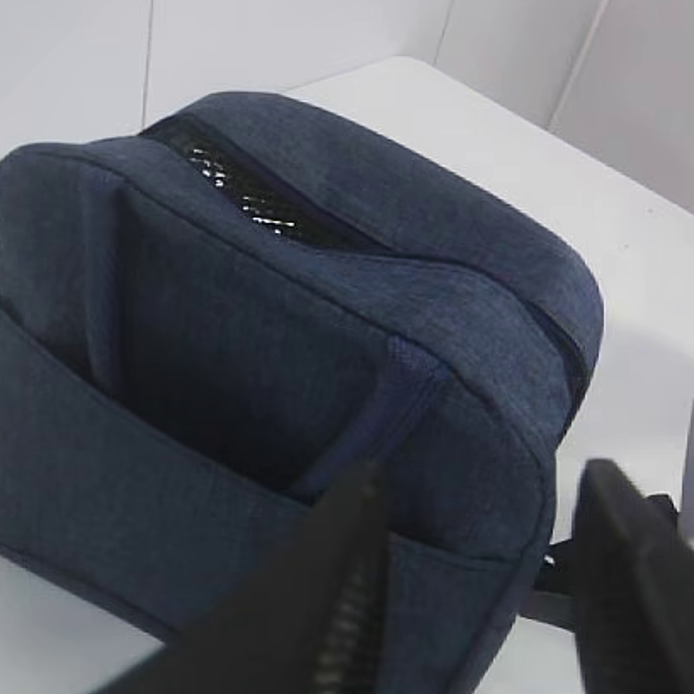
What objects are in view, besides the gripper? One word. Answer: Bag
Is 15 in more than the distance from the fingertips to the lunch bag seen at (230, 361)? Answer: yes
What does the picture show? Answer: A dark blue fabric bag with a partly open zip top sits on a white surface, with black gripper fingers in front of it.
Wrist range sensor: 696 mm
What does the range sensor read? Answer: The wrist range sensor reads 696 mm.
